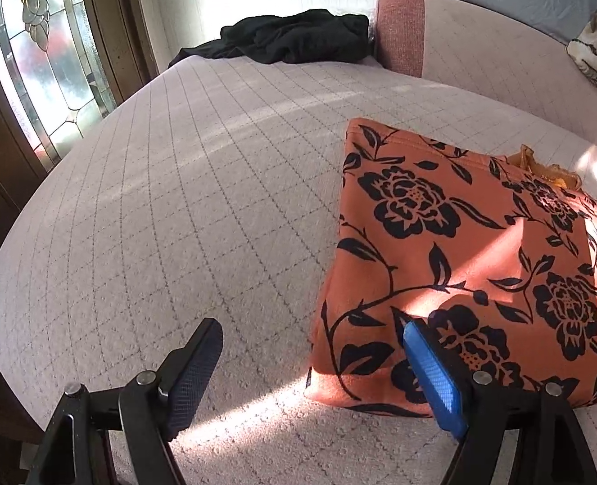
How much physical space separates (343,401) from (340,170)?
7.68 inches

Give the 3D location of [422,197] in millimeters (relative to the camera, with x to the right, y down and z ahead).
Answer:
(90, -34, 187)

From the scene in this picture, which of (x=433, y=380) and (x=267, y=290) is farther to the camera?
(x=267, y=290)

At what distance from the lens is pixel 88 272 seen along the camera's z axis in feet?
0.616

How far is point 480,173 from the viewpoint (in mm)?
212

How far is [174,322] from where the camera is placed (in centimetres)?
15.9

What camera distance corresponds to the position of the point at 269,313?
6.40 inches

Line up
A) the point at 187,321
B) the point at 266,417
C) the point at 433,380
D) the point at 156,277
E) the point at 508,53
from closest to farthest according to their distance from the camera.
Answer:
the point at 433,380 → the point at 266,417 → the point at 187,321 → the point at 156,277 → the point at 508,53

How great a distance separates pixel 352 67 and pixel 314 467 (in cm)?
56.8

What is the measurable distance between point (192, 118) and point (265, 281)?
0.968 feet

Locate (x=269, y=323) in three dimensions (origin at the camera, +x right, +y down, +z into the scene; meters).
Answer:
(-0.017, 0.048, 0.158)

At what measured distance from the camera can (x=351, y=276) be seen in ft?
0.476

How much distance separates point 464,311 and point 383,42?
1.923 ft

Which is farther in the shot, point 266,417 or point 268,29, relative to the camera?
point 268,29

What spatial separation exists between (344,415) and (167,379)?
0.318 ft

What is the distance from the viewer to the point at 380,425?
0.119 m

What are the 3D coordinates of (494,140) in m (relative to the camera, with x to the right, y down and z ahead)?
(0.268, -0.144, 0.292)

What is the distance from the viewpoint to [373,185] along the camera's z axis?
19.8 centimetres

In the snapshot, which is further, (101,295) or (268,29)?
(268,29)

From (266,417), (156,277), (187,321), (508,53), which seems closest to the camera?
(266,417)

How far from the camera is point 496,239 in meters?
0.164

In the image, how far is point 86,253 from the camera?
20.1 centimetres

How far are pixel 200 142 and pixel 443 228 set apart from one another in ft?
0.896
